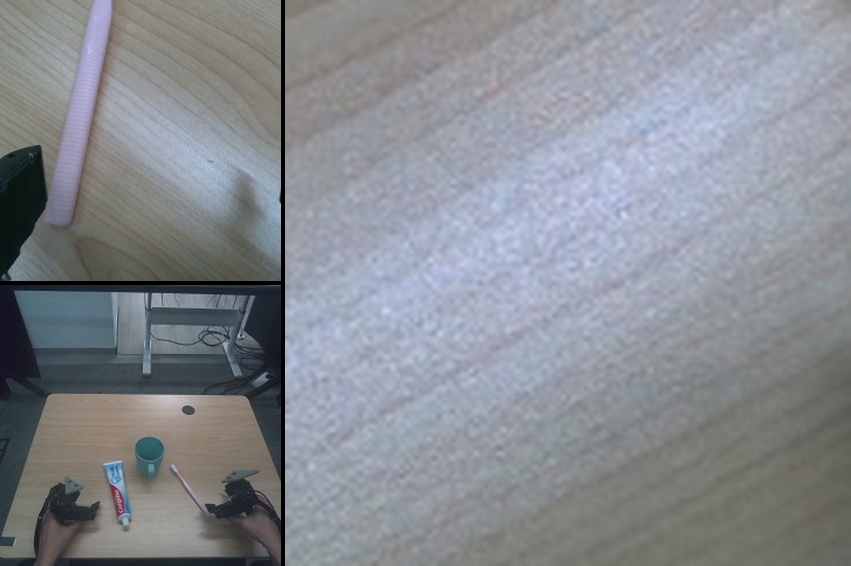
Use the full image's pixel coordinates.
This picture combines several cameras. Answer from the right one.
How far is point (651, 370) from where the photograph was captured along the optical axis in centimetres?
10.4

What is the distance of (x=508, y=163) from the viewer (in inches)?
4.28

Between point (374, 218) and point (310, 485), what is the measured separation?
0.028 meters

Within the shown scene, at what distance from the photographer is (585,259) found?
0.107m

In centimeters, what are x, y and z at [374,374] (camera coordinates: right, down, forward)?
(-1.9, 0.9, 9.7)

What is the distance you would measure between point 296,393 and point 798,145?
0.202 feet

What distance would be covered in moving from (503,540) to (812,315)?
40 mm

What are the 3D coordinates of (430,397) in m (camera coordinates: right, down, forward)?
(-0.014, 0.011, 0.098)

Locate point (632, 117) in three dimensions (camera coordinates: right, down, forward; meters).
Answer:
(0.007, -0.019, 0.114)

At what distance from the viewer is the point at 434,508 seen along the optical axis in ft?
0.309

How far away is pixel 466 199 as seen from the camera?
0.106 m

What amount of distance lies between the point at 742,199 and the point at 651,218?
0.011m

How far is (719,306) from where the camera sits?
10.8 cm

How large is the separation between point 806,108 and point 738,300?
26 mm

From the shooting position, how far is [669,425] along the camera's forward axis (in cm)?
10.2

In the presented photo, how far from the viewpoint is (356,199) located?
0.338 feet

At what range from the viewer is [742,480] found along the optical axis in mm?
102
